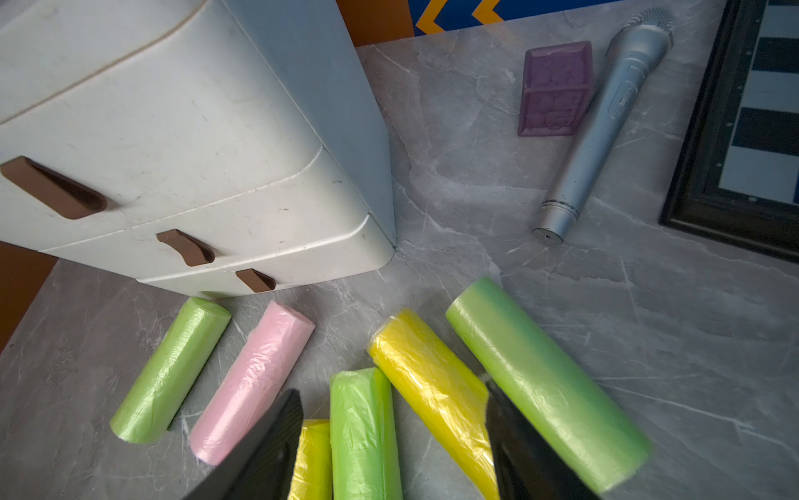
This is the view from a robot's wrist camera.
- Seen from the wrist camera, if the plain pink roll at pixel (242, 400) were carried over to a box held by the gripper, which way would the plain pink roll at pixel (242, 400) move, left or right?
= right
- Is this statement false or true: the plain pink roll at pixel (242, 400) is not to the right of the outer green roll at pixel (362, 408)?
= true
